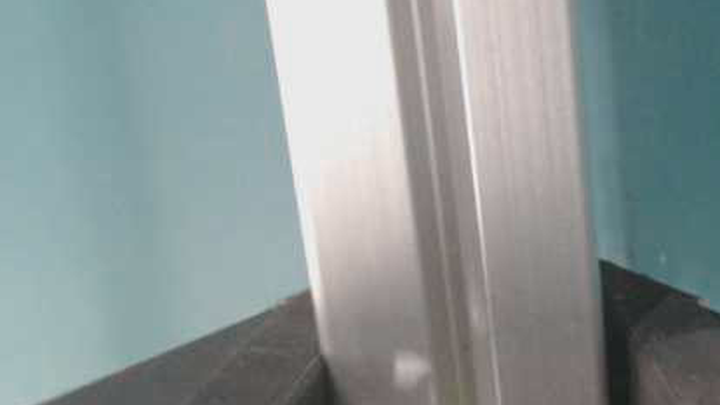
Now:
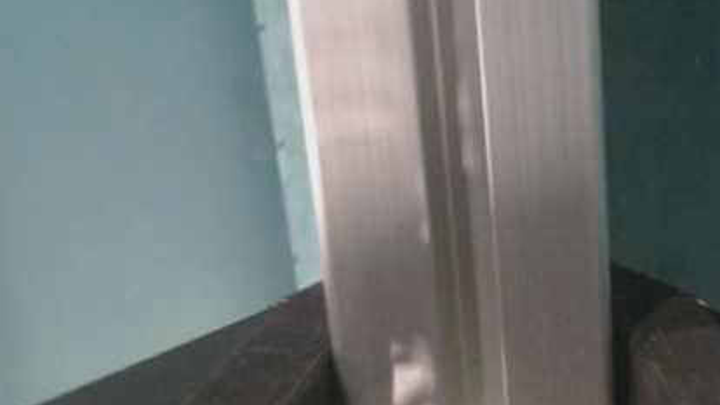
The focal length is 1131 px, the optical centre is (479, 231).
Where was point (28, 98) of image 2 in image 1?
[168, 24]
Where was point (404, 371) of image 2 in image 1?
moved
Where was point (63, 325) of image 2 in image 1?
[182, 177]
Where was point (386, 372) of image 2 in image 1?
moved
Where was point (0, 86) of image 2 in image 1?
[150, 16]
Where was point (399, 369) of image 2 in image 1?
moved
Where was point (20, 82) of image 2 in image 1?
[163, 14]
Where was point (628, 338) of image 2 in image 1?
on the gripper
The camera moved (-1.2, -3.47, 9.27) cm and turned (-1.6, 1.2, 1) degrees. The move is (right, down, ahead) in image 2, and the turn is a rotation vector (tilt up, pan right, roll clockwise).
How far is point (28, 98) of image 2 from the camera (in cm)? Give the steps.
Match in image 1: (168, 24)
Lens distortion: small
With the camera's turn undone = (168, 24) rotated by (1.6, -1.2, -1) degrees = (137, -4)
Parallax in x = 137 − 28 = 109 px
Pixels from centre = 137 − 479 = -342 px
Depth = (focal length × move right − pixels from centre × move ahead) ÷ parallax = (1131 × (-1.2) − (-342) × 9.27) ÷ 109 = (-1357.2 − (-3170.34)) ÷ 109 = 1813.14 ÷ 109 = 16.6 cm
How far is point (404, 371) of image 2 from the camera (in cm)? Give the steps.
Match in image 1: it moved, so can't triangulate
Depth ≈ 11.3 cm
